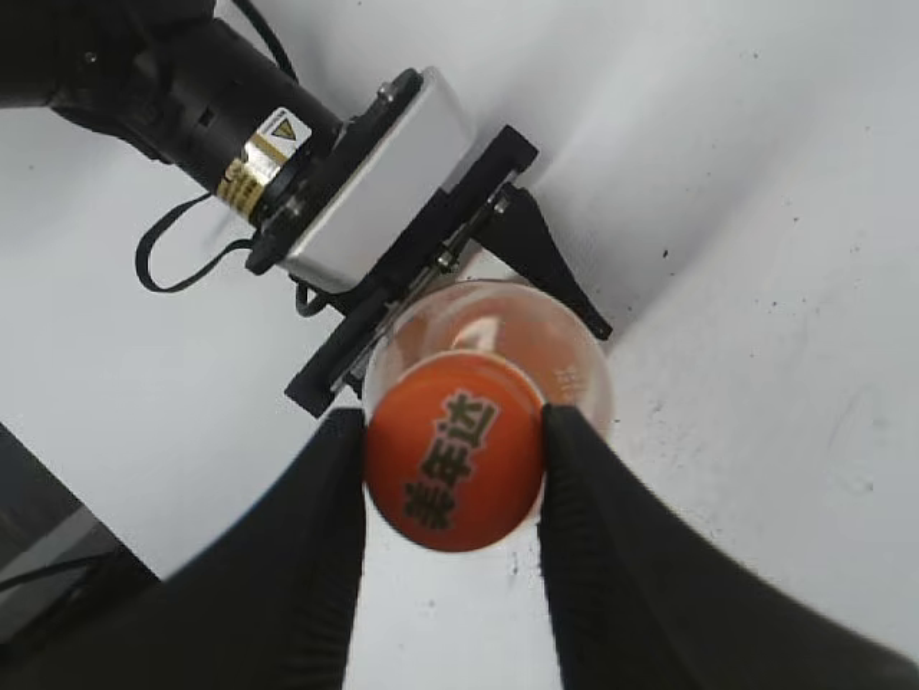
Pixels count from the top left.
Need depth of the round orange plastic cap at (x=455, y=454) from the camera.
0.104 m.
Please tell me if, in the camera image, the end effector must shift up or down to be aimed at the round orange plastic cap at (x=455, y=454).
Up.
